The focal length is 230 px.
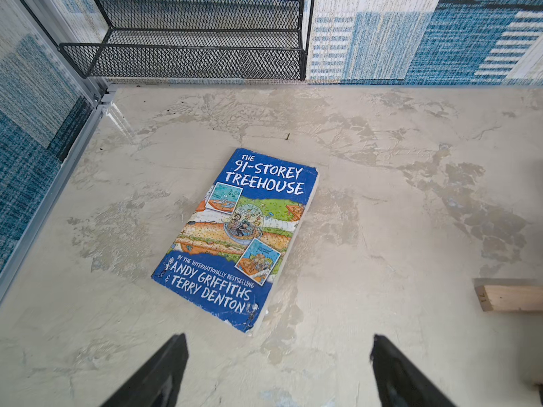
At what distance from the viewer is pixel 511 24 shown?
0.376m

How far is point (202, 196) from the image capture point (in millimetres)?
332

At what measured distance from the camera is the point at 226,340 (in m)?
0.249

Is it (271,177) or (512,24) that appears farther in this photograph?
(512,24)

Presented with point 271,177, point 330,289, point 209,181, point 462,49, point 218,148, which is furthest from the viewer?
point 462,49

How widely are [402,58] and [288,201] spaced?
0.378 meters

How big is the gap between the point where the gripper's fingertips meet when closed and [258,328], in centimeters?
16.0

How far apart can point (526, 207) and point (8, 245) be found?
0.752 metres

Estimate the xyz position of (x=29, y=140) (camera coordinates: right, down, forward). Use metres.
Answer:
(-0.388, -0.095, 0.376)

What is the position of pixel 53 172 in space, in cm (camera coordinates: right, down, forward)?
(-38.5, -5.2, 41.6)

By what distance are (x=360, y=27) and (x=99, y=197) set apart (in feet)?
1.626

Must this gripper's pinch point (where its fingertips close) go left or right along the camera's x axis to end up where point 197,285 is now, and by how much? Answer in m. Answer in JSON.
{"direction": "left", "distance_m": 0.081}

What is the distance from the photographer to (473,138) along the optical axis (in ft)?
1.210

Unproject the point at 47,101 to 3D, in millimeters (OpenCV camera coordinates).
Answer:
(-386, -165, 402)

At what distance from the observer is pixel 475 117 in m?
0.391

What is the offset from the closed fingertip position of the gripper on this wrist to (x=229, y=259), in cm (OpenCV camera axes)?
(-5.0, 1.0, 16.4)

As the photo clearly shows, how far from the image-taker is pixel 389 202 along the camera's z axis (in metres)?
0.318

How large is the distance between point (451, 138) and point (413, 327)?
0.299m

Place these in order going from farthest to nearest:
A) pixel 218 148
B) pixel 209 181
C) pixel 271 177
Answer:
1. pixel 218 148
2. pixel 209 181
3. pixel 271 177

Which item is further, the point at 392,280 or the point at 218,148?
the point at 218,148

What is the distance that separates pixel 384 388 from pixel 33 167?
53.6 centimetres

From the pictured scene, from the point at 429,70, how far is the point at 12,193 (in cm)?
75.1

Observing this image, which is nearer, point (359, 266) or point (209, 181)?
point (359, 266)

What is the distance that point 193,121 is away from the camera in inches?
15.91

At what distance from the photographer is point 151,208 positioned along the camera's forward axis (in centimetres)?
32.7

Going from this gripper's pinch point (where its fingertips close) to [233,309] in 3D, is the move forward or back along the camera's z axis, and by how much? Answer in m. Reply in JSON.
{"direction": "forward", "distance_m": 0.135}

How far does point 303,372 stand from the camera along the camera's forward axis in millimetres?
234
